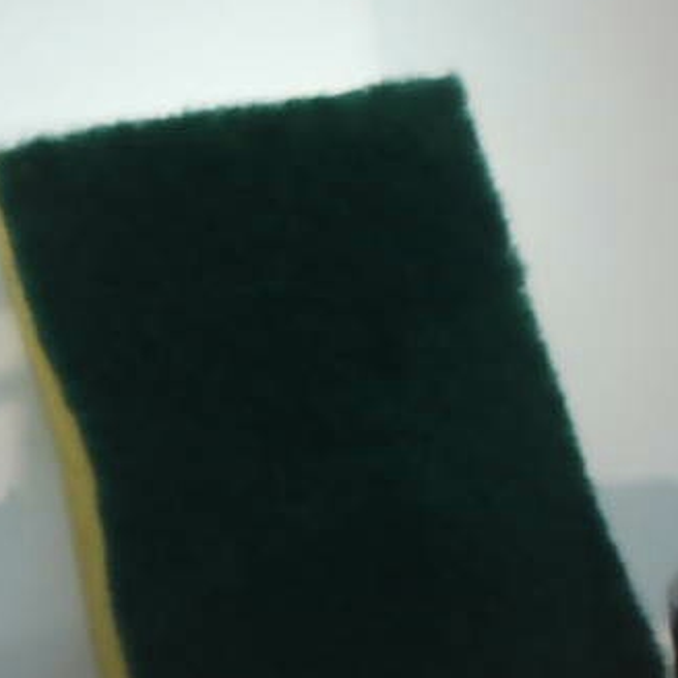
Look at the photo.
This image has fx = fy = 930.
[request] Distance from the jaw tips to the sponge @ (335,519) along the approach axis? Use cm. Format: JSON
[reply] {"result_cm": 2.3}
